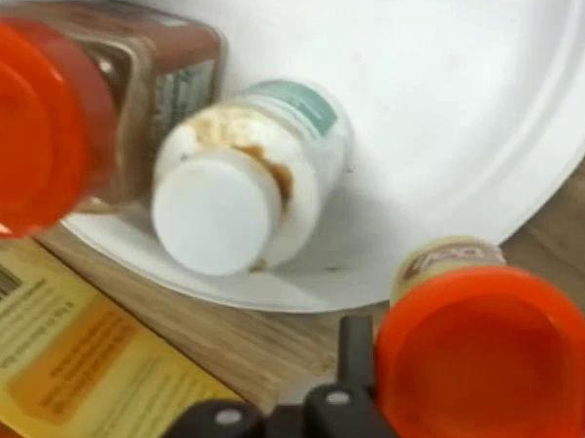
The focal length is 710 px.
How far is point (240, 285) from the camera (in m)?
0.25
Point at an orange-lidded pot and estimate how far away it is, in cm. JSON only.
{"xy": [487, 349], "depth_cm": 15.7}
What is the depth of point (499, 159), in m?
0.23
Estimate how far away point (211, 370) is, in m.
0.28
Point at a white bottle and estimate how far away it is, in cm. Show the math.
Pixel: (254, 157)
Edge pixels: (169, 135), (320, 212)
Apparent span = √((320 - 169)² + (212 - 135)²) = 169 px
Actual span ≈ 4.1 cm
Depth = focal length · actual span / apparent span = 710 · 4.1 / 169 = 17.2 cm
